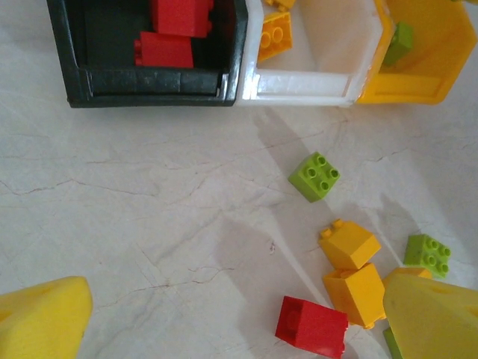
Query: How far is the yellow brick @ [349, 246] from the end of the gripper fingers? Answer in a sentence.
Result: The Euclidean distance from the gripper fingertips to the yellow brick @ [349, 246] is 17.4 cm.
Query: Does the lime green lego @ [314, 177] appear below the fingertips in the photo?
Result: No.
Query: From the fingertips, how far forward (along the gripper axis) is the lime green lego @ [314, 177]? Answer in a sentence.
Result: The forward distance from the fingertips along the tool axis to the lime green lego @ [314, 177] is 16.1 cm.
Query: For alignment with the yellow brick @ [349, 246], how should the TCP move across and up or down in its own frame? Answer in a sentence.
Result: To center the yellow brick @ [349, 246] on the tool axis, the gripper moves 9.3 cm to the right and 8.1 cm down.
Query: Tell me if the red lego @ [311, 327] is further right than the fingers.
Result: yes
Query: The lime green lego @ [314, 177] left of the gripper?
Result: no
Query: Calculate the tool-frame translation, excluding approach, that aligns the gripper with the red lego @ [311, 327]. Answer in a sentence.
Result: To center the red lego @ [311, 327] on the tool axis, the gripper moves 5.4 cm to the right and 11.2 cm down.
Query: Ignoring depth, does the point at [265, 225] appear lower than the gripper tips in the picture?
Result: No.
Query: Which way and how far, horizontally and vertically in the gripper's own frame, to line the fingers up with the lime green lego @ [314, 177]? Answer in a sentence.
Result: To center the lime green lego @ [314, 177] on the tool axis, the gripper moves 6.9 cm to the right and 3.7 cm down.
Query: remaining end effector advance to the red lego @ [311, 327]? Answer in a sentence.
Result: For the fingertips to be even with the red lego @ [311, 327], the arm must advance 7.2 cm.
